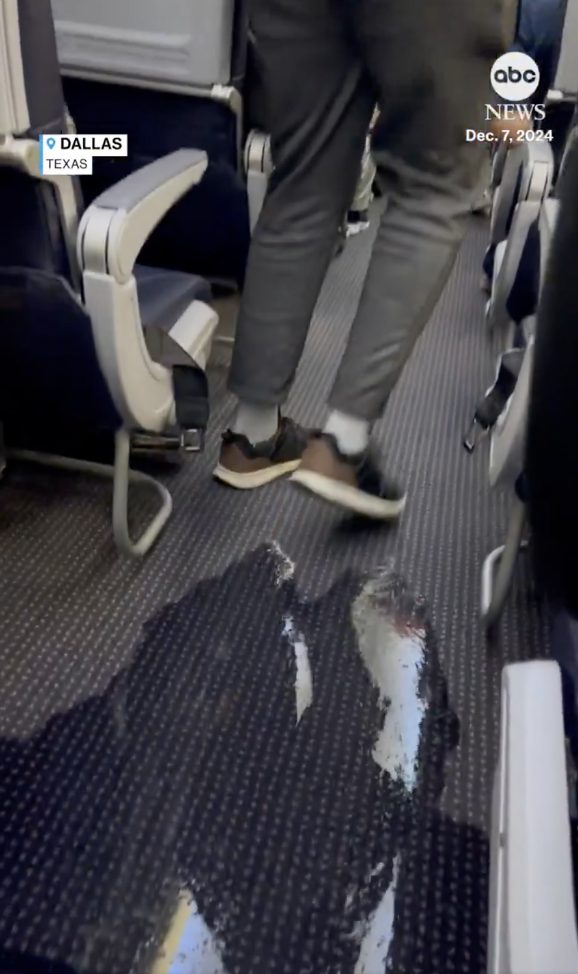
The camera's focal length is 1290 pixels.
max dimension of the white plastic seat trim at (x=120, y=295):
0.44 metres.
camera range to the blue seat cushion at (x=168, y=295):
2.59 metres.
width of the white plastic seat trim at (x=120, y=295):
0.23 metres.
the white armrest at (x=134, y=212) distance from viewpoint:
2.18 metres.
